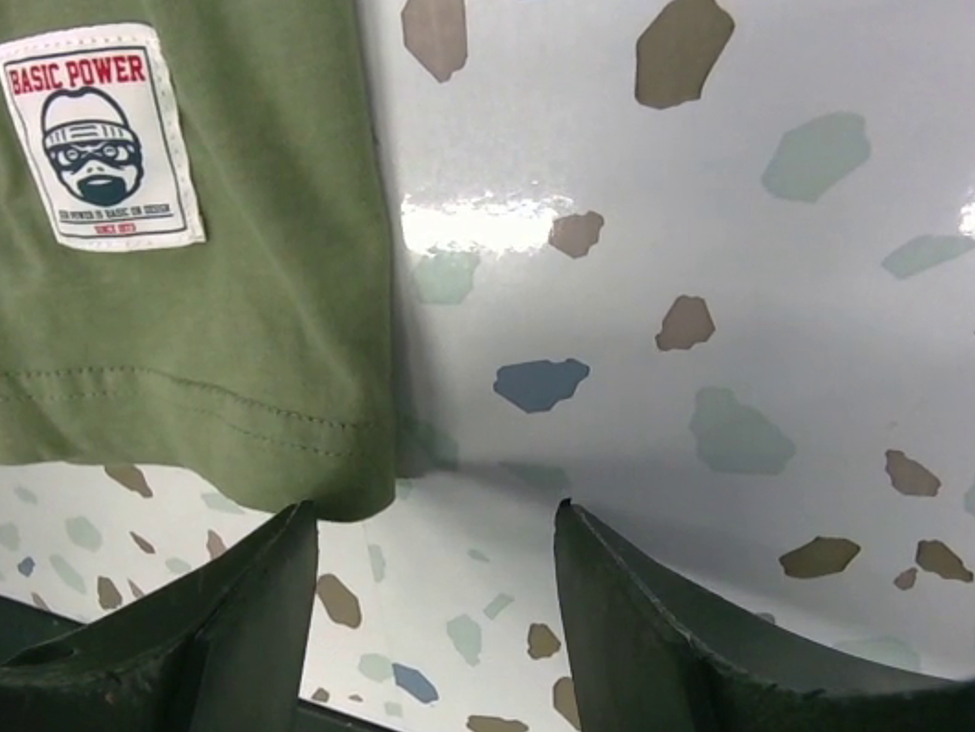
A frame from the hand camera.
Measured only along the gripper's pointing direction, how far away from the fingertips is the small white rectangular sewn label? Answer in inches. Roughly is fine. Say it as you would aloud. two inches
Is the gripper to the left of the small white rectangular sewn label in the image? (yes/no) no
